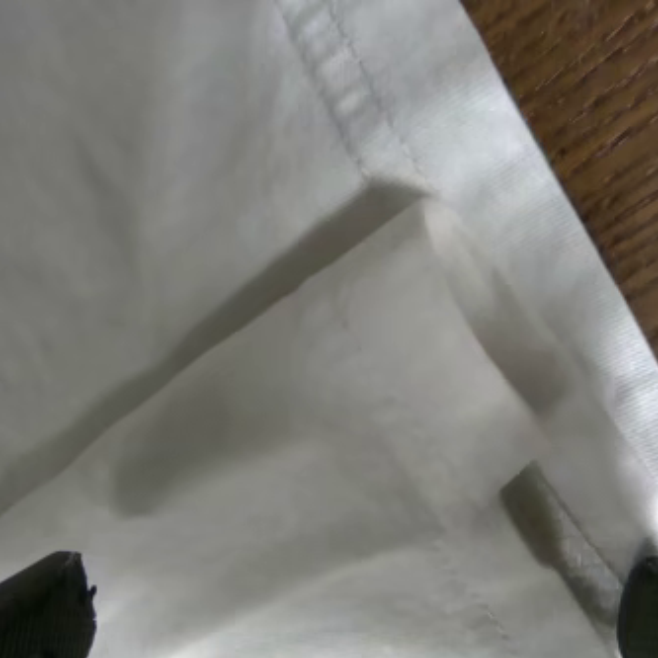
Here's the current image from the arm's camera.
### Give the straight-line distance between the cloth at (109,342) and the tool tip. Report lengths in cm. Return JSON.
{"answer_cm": 5.9}

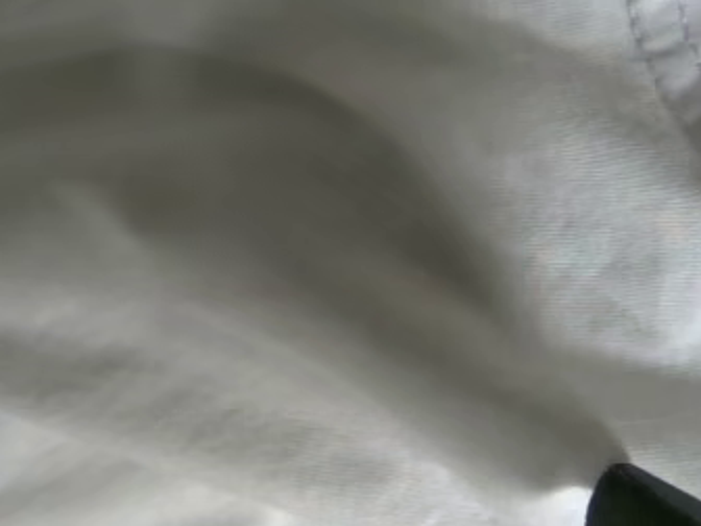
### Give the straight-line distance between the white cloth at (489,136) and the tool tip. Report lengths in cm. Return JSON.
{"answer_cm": 6.7}

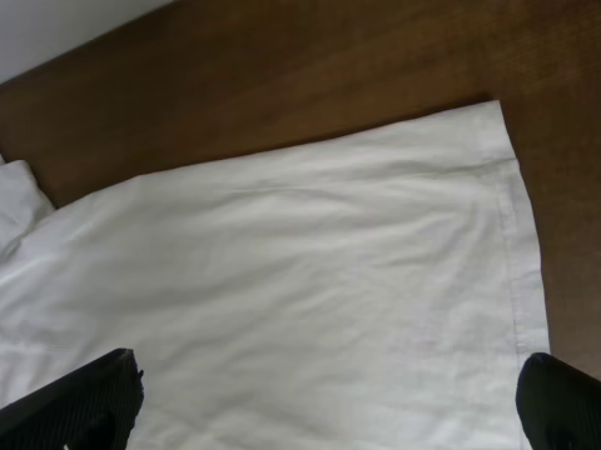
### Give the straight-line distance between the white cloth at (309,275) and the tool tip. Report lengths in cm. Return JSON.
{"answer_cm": 21.0}

